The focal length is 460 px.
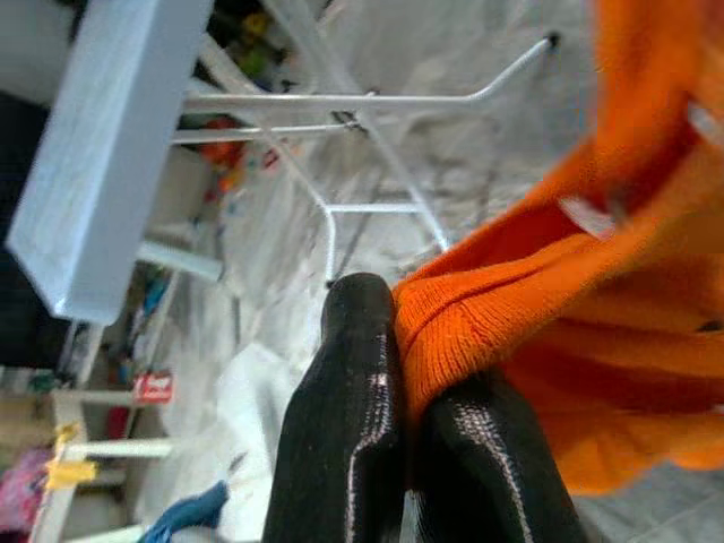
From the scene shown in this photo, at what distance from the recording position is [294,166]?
1041 millimetres

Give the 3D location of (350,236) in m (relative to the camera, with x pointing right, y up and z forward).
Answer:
(-0.039, 0.092, 1.238)

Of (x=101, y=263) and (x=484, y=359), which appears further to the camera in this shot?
(x=101, y=263)

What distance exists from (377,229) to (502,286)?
1103 mm

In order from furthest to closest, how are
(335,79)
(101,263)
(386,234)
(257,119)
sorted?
1. (386,234)
2. (257,119)
3. (335,79)
4. (101,263)

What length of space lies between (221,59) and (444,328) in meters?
0.950

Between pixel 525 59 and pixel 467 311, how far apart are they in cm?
97.9

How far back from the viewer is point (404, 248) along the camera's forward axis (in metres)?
1.076

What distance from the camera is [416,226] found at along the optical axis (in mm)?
1067

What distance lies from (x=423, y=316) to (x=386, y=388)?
17 millimetres

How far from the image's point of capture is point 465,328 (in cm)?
6.4

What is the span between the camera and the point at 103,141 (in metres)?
0.399

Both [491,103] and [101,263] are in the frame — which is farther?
[491,103]

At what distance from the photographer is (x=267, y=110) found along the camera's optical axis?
27.39 inches

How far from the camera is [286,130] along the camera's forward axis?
1050 mm

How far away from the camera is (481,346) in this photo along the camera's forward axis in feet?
0.206

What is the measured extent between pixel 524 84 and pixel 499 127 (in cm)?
9.7

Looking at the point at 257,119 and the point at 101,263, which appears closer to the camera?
the point at 101,263

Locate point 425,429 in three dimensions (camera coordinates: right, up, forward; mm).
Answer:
(8, -20, 58)

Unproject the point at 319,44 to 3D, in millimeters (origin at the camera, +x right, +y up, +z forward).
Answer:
(-73, 369, 746)

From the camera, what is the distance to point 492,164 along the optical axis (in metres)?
0.961

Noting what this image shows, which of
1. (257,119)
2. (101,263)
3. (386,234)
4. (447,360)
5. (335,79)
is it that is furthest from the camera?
(386,234)
